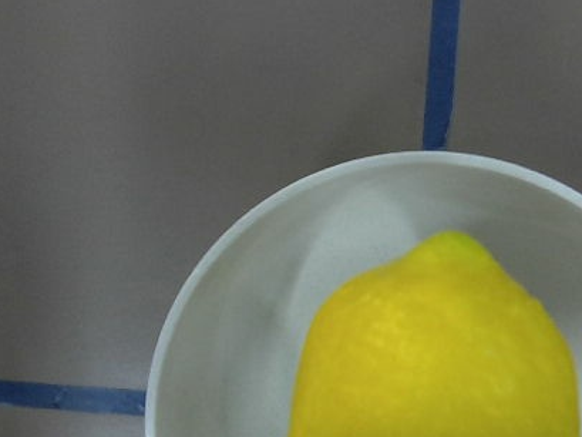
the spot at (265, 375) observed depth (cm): 22.9
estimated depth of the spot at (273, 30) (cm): 24.1
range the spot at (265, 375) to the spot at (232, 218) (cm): 5.9
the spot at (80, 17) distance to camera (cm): 25.4
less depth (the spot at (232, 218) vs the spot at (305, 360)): spot at (305, 360)
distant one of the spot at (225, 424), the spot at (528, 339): spot at (225, 424)
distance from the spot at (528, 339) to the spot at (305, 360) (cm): 5.3
